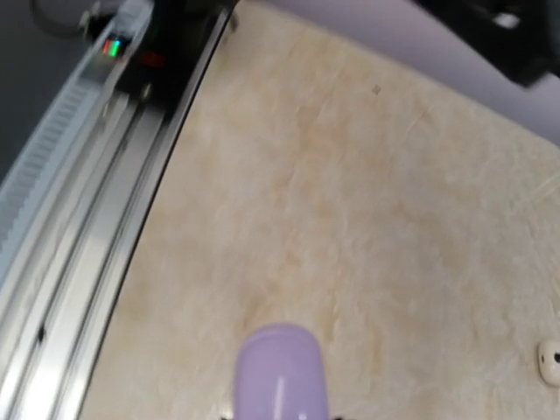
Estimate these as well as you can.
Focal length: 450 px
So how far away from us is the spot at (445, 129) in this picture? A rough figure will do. 62 centimetres
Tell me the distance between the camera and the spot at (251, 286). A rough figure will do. 39 centimetres
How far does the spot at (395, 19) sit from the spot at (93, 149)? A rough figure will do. 51 centimetres
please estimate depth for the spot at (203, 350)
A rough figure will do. 35 centimetres
